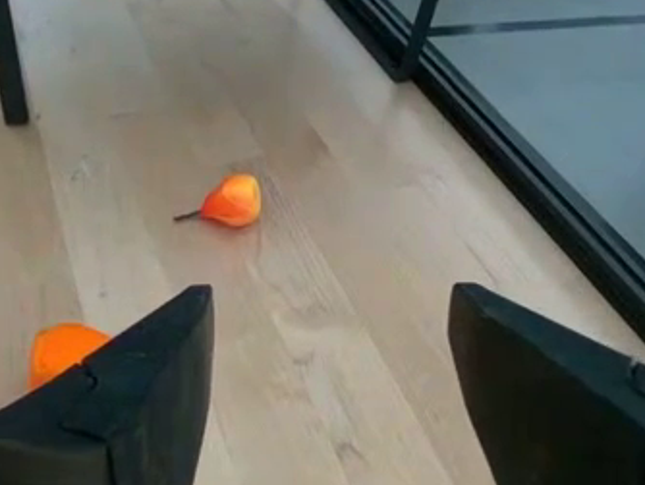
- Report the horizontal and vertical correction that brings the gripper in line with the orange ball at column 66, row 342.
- I'd say 9.9 centimeters to the left and 9.6 centimeters down.
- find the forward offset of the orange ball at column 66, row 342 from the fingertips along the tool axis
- Roughly 13.5 centimeters ahead of the tips.
